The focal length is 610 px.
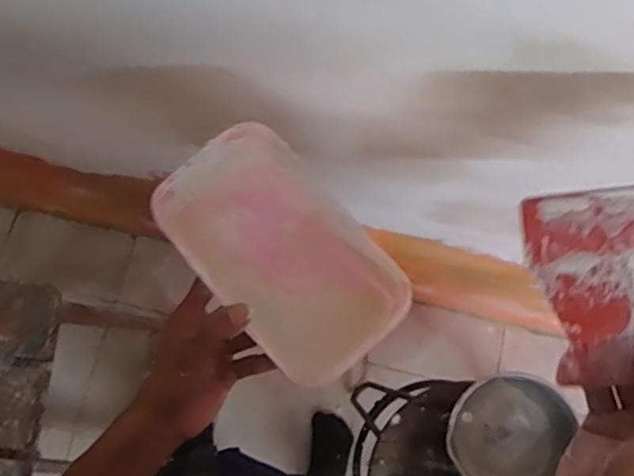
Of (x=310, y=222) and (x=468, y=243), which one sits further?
(x=468, y=243)

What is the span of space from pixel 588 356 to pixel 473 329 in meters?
1.094

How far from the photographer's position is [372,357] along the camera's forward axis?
1428 millimetres

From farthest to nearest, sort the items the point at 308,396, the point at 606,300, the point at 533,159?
the point at 308,396
the point at 533,159
the point at 606,300

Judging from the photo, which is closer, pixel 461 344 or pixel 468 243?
pixel 468 243

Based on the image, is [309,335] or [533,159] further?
[533,159]

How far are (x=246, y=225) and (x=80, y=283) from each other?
110.5 centimetres

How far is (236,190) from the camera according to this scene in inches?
19.93

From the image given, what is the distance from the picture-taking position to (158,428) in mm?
443

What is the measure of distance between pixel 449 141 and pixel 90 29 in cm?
32.9

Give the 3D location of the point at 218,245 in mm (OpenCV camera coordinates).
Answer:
(-81, 7, 504)

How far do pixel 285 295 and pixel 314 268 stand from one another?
3.3 cm

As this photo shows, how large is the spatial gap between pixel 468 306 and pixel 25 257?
103.9 centimetres

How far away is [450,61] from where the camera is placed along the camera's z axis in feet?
1.363

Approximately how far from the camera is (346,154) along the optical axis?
624 mm

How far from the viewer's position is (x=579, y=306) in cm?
33.6

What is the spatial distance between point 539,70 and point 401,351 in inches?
43.80

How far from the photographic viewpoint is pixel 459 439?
90.6 centimetres

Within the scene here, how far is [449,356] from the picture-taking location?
1.425 metres

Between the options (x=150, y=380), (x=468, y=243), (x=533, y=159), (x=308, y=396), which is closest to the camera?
(x=150, y=380)

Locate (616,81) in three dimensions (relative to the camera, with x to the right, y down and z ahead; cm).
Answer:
(19.7, -10.3, 40.2)

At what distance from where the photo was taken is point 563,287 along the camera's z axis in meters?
0.336

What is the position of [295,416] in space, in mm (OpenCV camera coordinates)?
(-47, 390, 1338)
